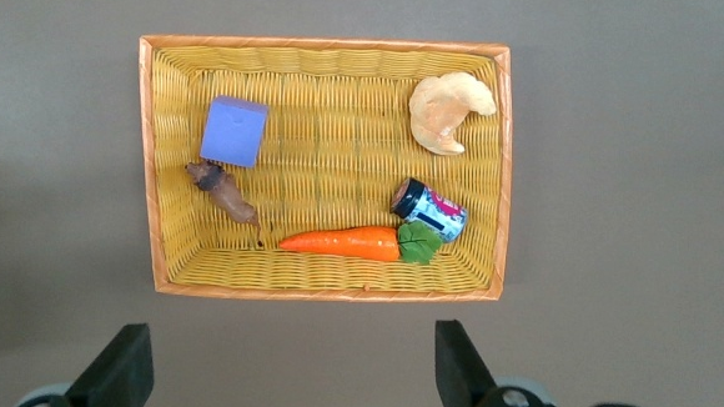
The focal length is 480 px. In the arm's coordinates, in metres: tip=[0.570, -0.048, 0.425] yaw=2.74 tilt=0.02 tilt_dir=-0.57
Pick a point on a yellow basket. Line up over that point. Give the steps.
Yellow basket: at (340, 150)
Going straight down, the gripper lands at: (321, 163)
Gap right in the picture: about 0.023 m
Gap up in the picture: about 0.015 m
Picture right, in the arm's axes = (cos(yaw), sin(yaw)) = (cos(2.74), sin(2.74)) = (-0.920, 0.391)
Picture up, in the arm's axes = (-sin(yaw), cos(yaw)) = (-0.391, -0.920)
Move = gap right * picture right + gap up * picture up = 0.023 * (-0.920, 0.391) + 0.015 * (-0.391, -0.920) = (-0.027, -0.005) m
Goal = tip + move = (0.570, -0.048) + (-0.027, -0.005) = (0.543, -0.053) m
Length of the move = sqrt((-0.027)^2 + (-0.005)^2) = 0.027 m
Lined up already (within 0.02 m)? 0.027 >= 0.02, so no
